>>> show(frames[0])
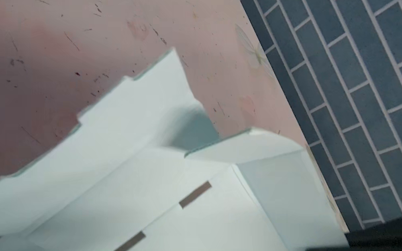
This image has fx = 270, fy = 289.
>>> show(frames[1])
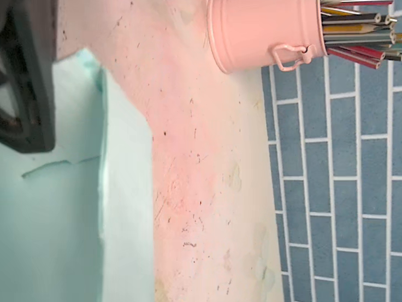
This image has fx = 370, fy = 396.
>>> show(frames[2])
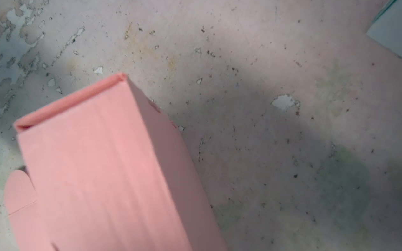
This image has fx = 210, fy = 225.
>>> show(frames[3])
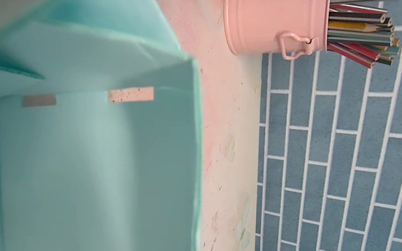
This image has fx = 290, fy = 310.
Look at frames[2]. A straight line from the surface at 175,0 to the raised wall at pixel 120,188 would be 16 centimetres long.
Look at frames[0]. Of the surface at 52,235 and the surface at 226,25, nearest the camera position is the surface at 52,235.
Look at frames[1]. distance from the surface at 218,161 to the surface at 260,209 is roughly 17 centimetres
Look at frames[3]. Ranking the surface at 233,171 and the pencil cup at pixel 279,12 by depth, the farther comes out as the surface at 233,171.
